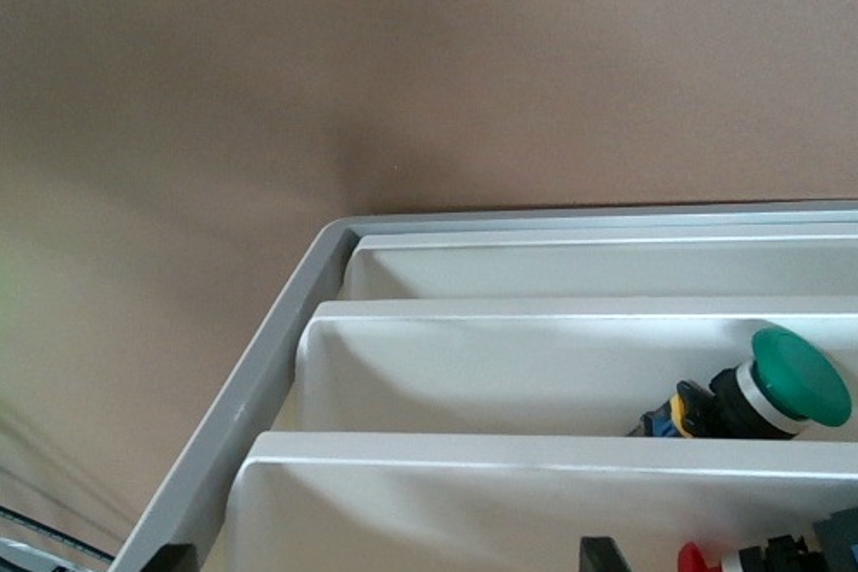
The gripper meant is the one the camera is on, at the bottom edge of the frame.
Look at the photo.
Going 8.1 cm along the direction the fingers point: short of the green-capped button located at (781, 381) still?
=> No
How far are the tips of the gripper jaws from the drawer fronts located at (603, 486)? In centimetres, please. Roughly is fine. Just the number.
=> 6
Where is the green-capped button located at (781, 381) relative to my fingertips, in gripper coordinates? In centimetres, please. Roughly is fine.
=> 12 right, 3 up and 5 forward
